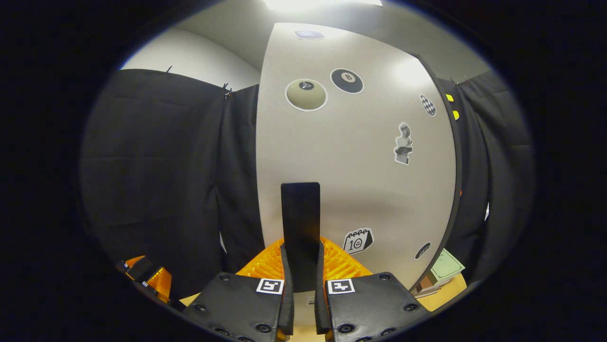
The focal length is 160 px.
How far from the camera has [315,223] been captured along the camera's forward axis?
0.127 metres

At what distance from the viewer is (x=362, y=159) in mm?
168

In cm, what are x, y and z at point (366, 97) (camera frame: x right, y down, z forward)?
(8.6, -12.0, 17.0)

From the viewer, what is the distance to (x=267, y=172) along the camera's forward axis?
15.8 centimetres

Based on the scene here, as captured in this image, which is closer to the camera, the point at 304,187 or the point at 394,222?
the point at 304,187

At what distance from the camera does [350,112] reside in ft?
0.548

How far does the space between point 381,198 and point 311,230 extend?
0.347 ft

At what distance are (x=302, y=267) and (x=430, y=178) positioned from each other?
24.3cm

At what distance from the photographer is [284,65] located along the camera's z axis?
0.163 metres

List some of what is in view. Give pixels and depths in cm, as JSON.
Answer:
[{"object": "sticker-covered door", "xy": [360, 156], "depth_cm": 16.7}, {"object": "black door handle", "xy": [300, 223], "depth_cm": 12.5}]

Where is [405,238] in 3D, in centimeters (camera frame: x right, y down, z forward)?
(16.7, 12.0, 18.6)

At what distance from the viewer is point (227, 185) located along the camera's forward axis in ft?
2.073

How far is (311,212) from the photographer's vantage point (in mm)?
127

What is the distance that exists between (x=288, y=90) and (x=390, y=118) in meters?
0.151

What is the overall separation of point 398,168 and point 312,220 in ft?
0.479

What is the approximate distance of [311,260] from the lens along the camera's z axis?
0.119 meters

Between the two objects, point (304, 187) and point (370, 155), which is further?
point (370, 155)
